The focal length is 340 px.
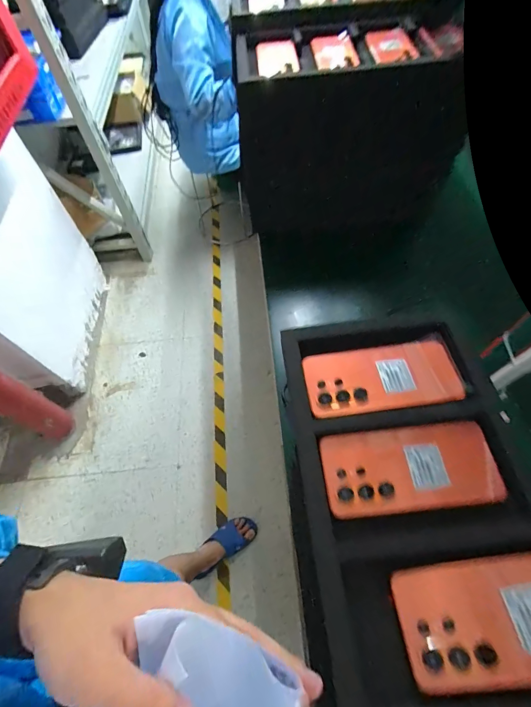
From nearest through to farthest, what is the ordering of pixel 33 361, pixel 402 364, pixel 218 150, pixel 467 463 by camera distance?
pixel 467 463
pixel 402 364
pixel 33 361
pixel 218 150

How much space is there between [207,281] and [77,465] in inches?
41.86

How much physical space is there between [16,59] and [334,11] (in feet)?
2.78

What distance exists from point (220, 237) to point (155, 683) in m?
2.01

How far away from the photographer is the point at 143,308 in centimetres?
179.3

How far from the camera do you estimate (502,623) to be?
0.27 m

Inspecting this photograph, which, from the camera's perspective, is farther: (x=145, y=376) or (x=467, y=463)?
(x=145, y=376)

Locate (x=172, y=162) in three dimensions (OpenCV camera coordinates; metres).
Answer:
(-0.450, -0.923, 1.622)

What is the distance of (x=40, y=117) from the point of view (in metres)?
1.41

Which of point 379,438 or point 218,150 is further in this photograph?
point 218,150

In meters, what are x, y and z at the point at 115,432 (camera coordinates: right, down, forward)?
(-0.643, 0.338, 1.435)

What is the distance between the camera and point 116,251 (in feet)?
6.29

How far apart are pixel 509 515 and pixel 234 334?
143.4cm

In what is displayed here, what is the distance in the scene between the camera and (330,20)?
2.105 ft

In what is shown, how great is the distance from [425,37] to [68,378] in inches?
60.49

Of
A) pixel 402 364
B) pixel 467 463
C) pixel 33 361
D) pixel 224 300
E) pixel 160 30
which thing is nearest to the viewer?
pixel 467 463

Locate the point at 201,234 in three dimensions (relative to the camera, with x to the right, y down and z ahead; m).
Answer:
(-0.409, -0.764, 2.150)

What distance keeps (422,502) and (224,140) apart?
147.2 centimetres

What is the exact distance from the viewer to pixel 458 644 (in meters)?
0.27

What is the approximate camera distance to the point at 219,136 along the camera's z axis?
1.33 metres

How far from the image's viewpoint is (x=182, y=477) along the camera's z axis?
135.3cm

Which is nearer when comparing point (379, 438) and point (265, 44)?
point (379, 438)

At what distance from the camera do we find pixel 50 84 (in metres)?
1.40
